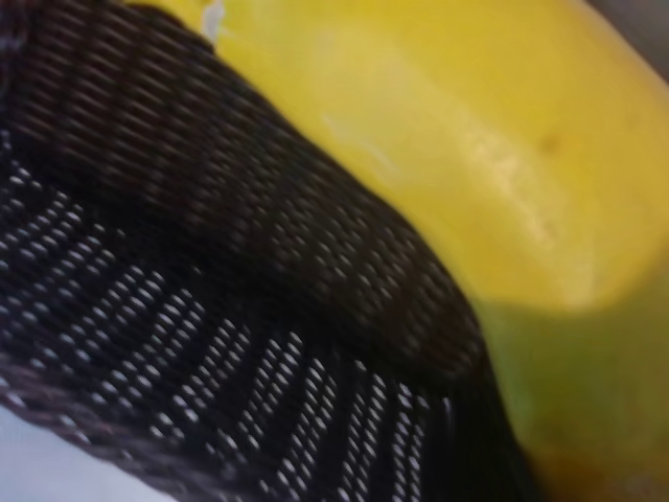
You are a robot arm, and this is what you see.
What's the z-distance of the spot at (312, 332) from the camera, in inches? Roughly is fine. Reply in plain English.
The spot at (312, 332) lies at roughly 11 in from the camera.

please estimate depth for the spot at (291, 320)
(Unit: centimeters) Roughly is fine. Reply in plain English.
In this image, the depth of the spot at (291, 320) is roughly 29 cm.

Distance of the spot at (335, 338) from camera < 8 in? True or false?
False

